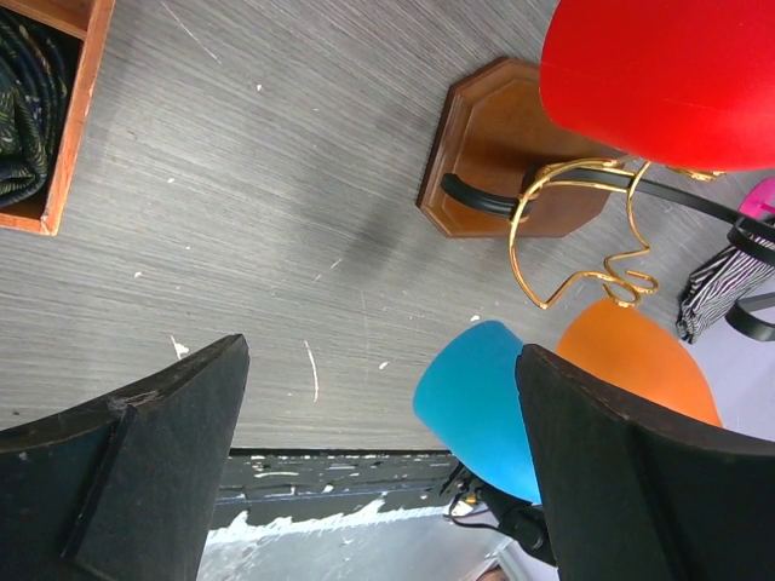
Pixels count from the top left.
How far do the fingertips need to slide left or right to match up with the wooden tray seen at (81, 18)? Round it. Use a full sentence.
To be in line with the wooden tray seen at (81, 18), the fingertips should slide 12 cm left.
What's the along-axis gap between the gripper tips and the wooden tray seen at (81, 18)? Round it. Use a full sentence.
Counting only the direction the gripper points, the wooden tray seen at (81, 18) is ahead of the jaw tips by 12 cm.
